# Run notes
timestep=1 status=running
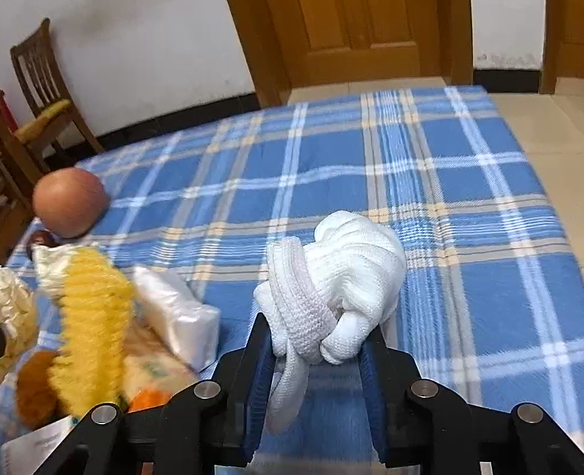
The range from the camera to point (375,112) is 29.6 cm.
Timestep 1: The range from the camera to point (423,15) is 126.6 cm.
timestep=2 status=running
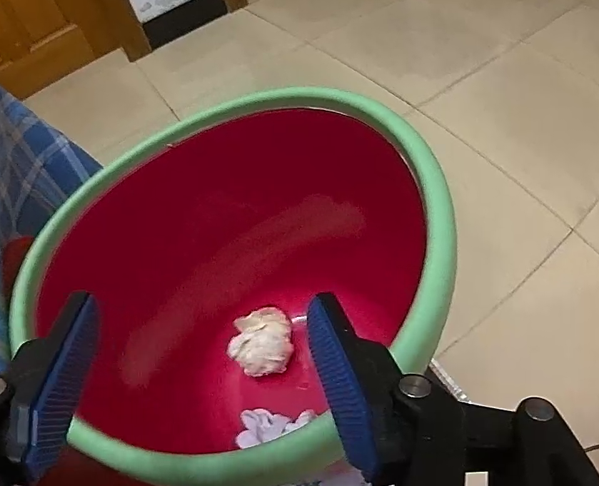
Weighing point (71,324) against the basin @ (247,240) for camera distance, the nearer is point (71,324).
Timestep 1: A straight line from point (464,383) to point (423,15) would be 163.8 cm long.
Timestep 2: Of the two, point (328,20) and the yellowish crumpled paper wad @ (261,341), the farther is point (328,20).
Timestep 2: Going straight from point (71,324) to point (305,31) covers 146.5 cm.
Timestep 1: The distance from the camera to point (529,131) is 105.6 cm.
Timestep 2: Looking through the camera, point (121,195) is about 29.2 cm away.
